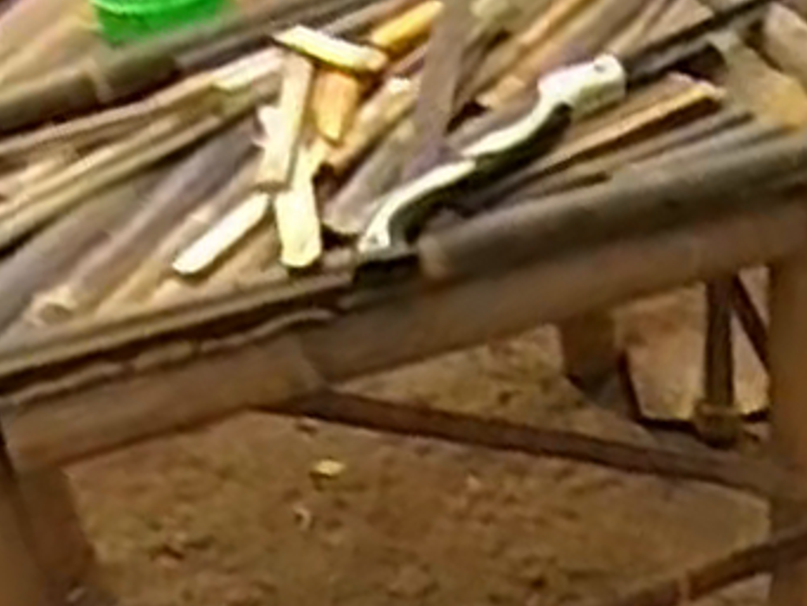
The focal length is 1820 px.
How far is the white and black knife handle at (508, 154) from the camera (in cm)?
132.1
